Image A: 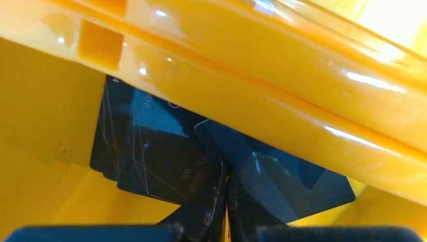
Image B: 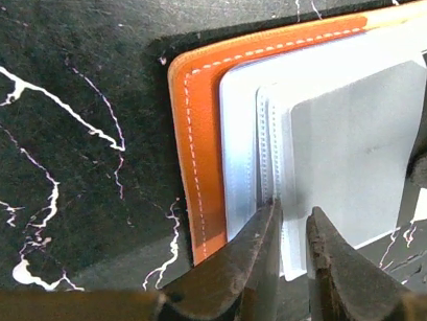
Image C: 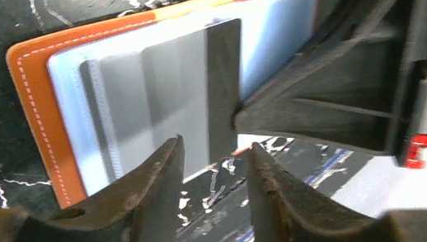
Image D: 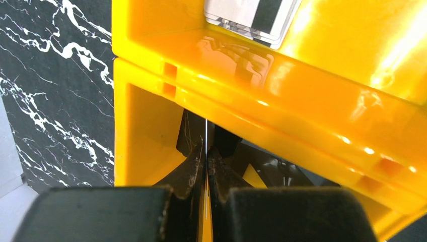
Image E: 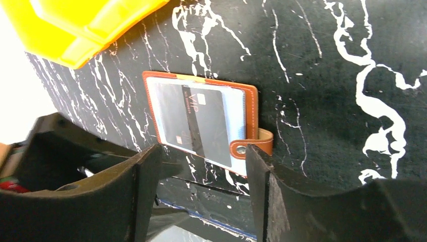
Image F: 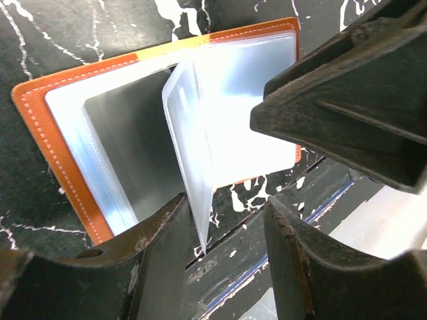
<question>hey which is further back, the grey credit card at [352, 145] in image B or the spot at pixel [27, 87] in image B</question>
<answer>the grey credit card at [352, 145] in image B</answer>
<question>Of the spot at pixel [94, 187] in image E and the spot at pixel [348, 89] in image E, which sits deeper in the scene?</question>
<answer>the spot at pixel [348, 89] in image E</answer>
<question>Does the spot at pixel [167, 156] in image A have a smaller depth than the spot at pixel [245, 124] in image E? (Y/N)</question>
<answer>Y</answer>
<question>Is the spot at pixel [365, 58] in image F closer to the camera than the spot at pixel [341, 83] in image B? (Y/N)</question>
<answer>Y</answer>
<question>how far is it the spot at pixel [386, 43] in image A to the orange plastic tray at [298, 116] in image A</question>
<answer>7.3 cm</answer>
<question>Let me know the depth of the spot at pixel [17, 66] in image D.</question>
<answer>29.7 cm</answer>
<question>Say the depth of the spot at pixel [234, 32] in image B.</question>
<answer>11.5 cm</answer>
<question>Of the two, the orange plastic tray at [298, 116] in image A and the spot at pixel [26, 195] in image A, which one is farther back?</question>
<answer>the spot at pixel [26, 195] in image A</answer>
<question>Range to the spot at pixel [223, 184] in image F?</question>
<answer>21.0 cm</answer>
